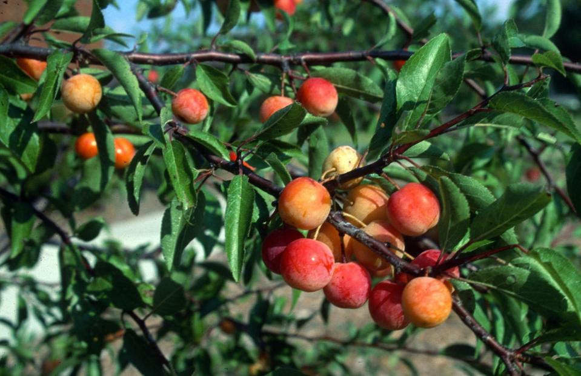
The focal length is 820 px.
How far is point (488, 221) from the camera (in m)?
0.378
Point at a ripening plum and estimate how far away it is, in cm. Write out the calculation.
Pixel: (413, 209)
Opposite edges: (389, 218), (437, 201)
Size in the image = √((437 - 389)² + (218 - 201)²) = 51 px
Physical size ≈ 2.5 cm
Depth = focal length × physical size / size in the image = 820 × 2.5 / 51 = 40.2 cm
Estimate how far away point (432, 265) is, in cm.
39.8
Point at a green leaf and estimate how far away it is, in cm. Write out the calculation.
Pixel: (237, 221)
Opposite edges: (234, 279), (241, 175)
Size in the image = √((241 - 234)² + (279 - 175)²) = 104 px
Physical size ≈ 5.1 cm
Depth = focal length × physical size / size in the image = 820 × 5.1 / 104 = 40.2 cm
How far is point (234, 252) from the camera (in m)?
0.397
